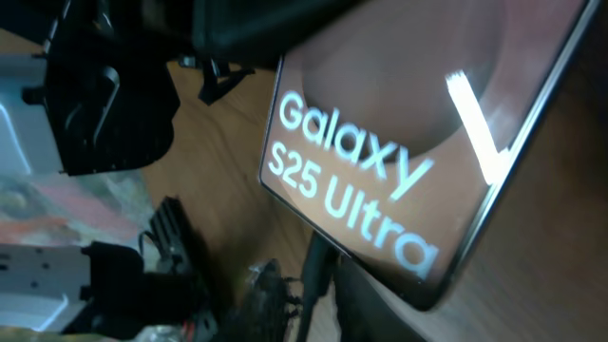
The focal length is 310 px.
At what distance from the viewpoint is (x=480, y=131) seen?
65 mm

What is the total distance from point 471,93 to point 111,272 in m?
0.36

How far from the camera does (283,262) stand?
0.37 metres

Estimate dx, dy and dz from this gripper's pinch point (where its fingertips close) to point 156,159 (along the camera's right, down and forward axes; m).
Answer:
(-0.091, -0.042, 0.100)

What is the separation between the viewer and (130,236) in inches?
40.53

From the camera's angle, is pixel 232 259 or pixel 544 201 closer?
pixel 544 201

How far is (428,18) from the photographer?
2.73 inches

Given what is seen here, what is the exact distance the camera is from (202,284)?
0.41 metres

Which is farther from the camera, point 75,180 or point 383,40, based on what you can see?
point 75,180

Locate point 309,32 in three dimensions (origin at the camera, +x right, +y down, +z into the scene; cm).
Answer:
(0.2, -3.7, 8.4)

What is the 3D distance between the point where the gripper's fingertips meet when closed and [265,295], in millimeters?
21

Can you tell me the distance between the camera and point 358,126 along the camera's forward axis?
0.08 metres

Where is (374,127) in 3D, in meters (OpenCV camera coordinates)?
(0.019, -0.011, 0.081)

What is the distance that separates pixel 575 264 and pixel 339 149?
0.23 metres

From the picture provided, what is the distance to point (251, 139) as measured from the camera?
489 mm

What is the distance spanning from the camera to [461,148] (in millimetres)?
68

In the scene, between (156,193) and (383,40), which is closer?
(383,40)

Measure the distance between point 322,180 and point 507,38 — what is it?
57 mm

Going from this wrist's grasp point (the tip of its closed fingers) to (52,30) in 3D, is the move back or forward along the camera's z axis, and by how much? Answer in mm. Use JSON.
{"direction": "forward", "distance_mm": 50}

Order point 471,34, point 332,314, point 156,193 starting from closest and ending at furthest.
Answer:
point 471,34, point 332,314, point 156,193

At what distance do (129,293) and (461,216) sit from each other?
360mm

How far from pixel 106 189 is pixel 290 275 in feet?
2.60

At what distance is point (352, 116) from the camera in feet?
0.28

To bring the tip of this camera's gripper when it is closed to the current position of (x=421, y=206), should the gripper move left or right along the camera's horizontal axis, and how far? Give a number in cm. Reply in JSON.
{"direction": "right", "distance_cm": 2.9}

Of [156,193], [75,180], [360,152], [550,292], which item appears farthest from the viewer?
[75,180]

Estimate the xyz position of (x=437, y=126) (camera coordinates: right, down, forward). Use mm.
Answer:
(31, -10, 70)

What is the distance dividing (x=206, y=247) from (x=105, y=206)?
2.125ft
